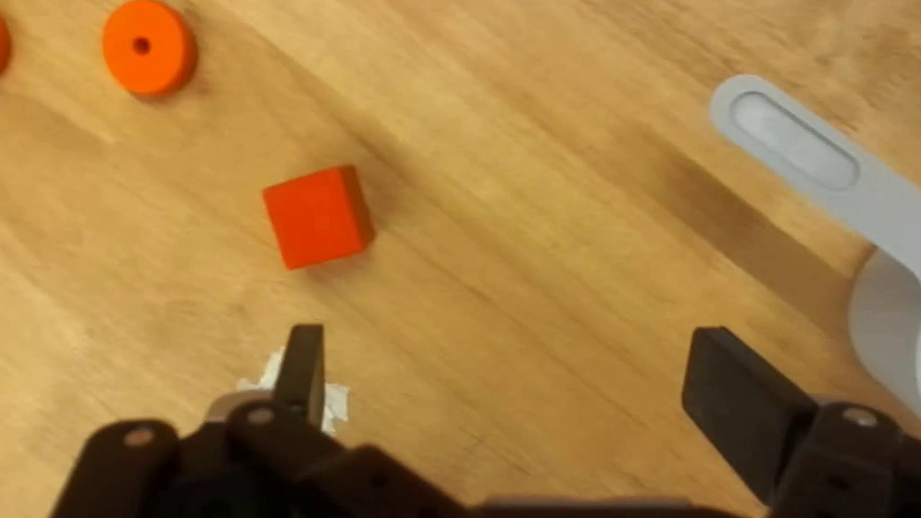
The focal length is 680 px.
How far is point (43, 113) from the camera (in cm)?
29.3
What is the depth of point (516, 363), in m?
0.283
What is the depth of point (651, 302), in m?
0.269
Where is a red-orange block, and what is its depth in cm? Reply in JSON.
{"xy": [316, 217], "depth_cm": 25.3}
